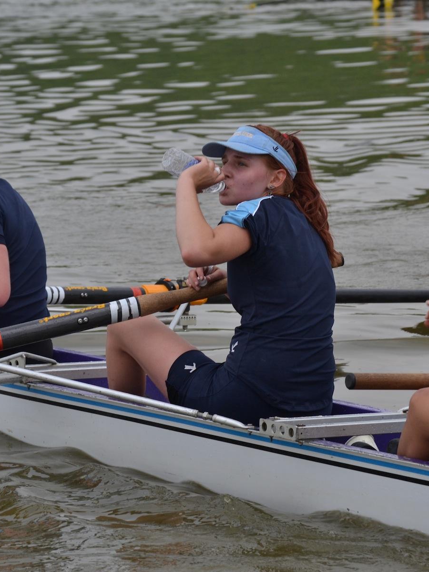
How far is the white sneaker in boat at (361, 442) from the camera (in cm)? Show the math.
Endpoints: (344, 443), (379, 449)
Physical size ≈ 15.4 cm
Size in pixels = √((379 - 344)² + (449 - 443)²) = 36 px
Focal length ≈ 2150 px
Distance from the camera = focal length × physical size / size in pixels = 2150 × 15.4 / 36 = 919.7 cm
